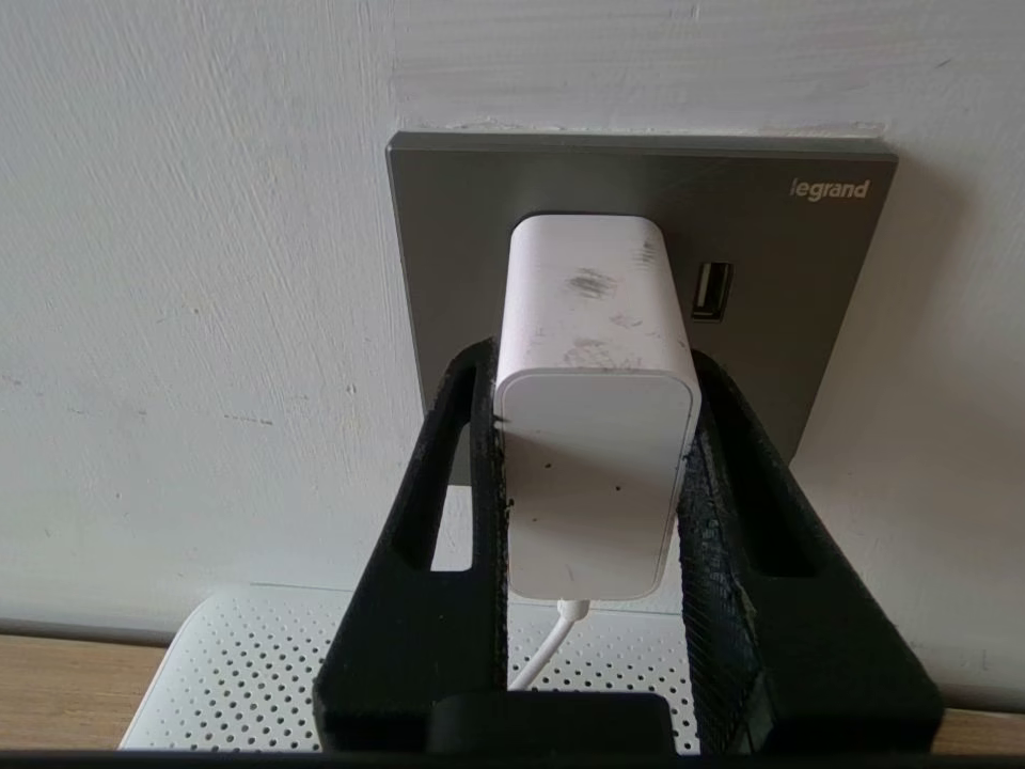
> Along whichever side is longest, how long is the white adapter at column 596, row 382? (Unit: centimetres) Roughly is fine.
7 cm
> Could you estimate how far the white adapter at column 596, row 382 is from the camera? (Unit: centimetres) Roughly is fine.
10 cm
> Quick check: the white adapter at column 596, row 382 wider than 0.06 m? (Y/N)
N
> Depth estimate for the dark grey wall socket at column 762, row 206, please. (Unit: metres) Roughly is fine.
0.12 m
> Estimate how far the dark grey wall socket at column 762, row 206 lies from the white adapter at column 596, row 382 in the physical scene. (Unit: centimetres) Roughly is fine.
5 cm
